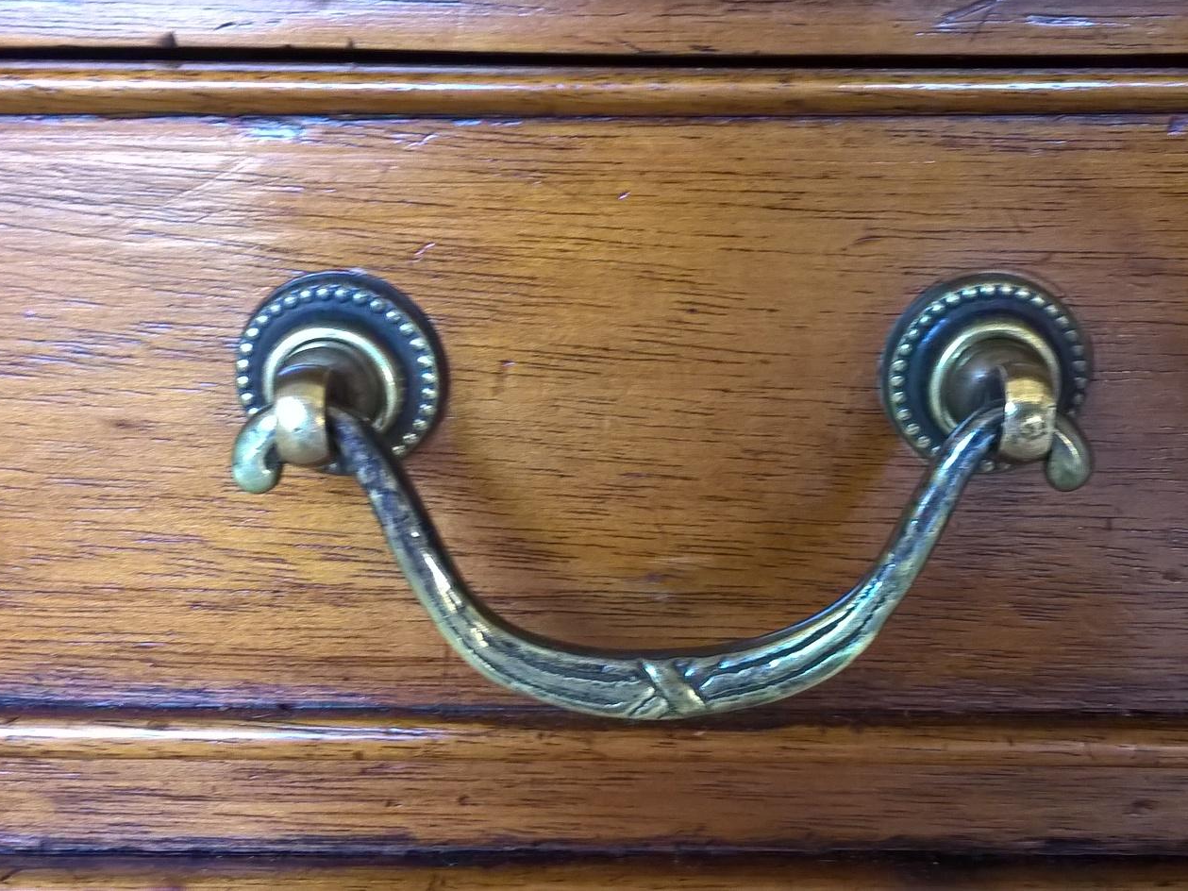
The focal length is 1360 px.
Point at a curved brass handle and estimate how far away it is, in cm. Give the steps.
Position in the image: (708, 664)
Opposite edges: (247, 488), (1080, 481)
Span in pixels = sqrt((1080 - 247)**2 + (488 - 481)**2) = 833 px
Physical span ~ 9.9 cm
Depth = focal length * physical span / span in pixels = 1360 * 9.9 / 833 = 16.2 cm
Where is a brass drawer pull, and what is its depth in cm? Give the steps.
Position in the image: (396, 387)
Opposite edges: (234, 468), (1087, 475)
Span in pixels = sqrt((1087 - 234)**2 + (475 - 468)**2) = 853 px
Physical span ~ 10.3 cm
Depth = focal length * physical span / span in pixels = 1360 * 10.3 / 853 = 16.4 cm
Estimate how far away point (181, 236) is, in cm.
16.9
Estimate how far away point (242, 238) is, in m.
0.169
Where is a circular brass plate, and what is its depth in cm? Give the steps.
Position in the image: (965, 329)
Opposite edges: (879, 383), (1072, 314)
Span in pixels = sqrt((1072 - 879)**2 + (383 - 314)**2) = 205 px
Physical span ~ 2.6 cm
Depth = focal length * physical span / span in pixels = 1360 * 2.6 / 205 = 17.2 cm
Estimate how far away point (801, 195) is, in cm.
16.7
